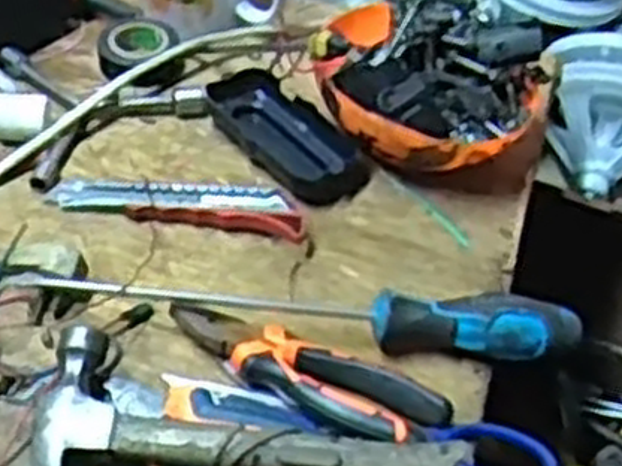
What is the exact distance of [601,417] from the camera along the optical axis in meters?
0.924

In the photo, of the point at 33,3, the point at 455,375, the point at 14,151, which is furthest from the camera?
the point at 33,3

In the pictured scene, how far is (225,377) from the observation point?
2.014 ft

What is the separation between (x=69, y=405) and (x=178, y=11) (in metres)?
0.345

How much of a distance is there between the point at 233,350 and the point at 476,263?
172 mm

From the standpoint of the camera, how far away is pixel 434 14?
723 millimetres

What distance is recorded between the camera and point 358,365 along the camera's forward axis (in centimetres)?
60.6

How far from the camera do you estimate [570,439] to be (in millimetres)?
850

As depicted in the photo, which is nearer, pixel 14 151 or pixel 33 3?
pixel 14 151

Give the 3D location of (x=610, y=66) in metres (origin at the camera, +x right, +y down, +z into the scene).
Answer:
(0.232, -0.129, 0.912)

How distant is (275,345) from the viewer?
613 millimetres

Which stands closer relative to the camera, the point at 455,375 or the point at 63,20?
the point at 455,375

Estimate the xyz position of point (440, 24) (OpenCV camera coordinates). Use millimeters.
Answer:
(80, -130, 724)

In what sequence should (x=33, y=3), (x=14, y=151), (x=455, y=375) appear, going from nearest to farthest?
1. (x=455, y=375)
2. (x=14, y=151)
3. (x=33, y=3)

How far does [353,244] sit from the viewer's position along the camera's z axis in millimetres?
699

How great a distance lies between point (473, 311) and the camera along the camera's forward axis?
62.5cm

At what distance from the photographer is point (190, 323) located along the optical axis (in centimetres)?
62.2

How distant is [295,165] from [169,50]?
120 mm

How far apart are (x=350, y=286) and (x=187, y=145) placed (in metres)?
0.153

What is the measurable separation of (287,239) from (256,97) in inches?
5.13

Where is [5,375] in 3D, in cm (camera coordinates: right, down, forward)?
(-16.3, 7.6, 59.9)

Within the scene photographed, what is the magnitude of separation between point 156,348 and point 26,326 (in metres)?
0.074
